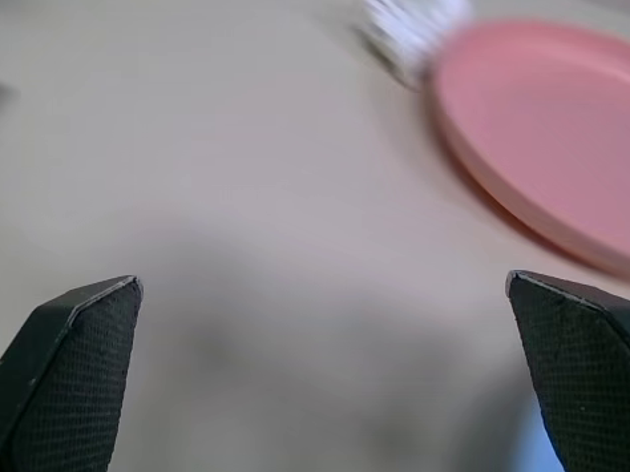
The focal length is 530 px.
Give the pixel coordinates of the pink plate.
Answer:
(584, 144)

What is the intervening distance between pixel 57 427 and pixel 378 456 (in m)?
0.111

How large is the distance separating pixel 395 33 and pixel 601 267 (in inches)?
6.14

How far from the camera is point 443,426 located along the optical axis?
0.534ft

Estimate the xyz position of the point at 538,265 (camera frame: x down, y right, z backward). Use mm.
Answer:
(12, 91, -224)

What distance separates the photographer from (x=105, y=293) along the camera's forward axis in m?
0.084

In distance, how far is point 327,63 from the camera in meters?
0.301

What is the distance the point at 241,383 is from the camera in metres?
0.154

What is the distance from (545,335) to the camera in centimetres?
9.1

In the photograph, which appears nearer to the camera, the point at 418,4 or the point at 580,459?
the point at 580,459

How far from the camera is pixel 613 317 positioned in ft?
0.248

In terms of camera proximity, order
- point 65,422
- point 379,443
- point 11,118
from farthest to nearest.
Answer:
1. point 11,118
2. point 379,443
3. point 65,422

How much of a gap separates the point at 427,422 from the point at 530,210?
110 millimetres

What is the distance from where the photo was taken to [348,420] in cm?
15.8

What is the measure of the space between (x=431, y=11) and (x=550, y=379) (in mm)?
247

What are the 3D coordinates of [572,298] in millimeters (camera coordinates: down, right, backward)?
(10, 39, -84)

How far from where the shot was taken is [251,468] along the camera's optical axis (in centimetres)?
13.6

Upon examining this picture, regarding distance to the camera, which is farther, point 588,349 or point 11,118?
point 11,118
